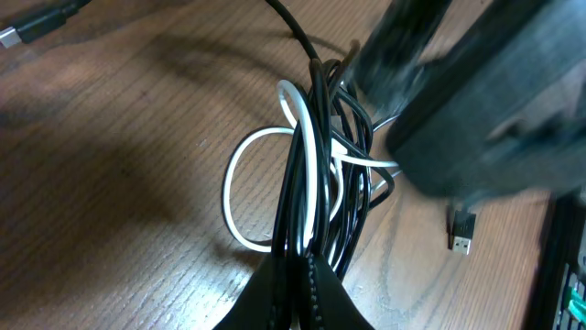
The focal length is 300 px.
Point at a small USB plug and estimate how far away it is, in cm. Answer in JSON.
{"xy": [464, 218], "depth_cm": 25.1}
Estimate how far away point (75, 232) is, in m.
0.124
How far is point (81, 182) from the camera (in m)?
0.127
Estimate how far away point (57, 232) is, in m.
0.121
